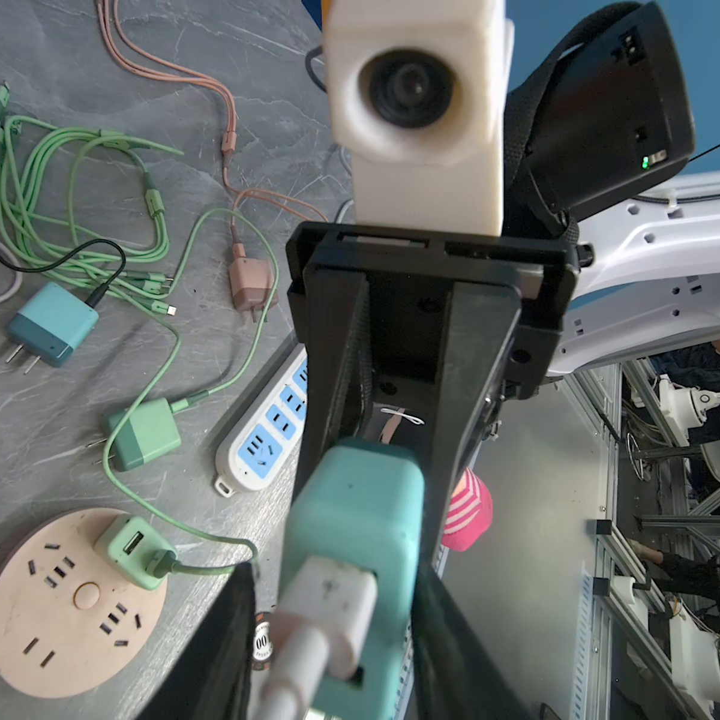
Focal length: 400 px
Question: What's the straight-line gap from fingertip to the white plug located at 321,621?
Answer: 1.3 inches

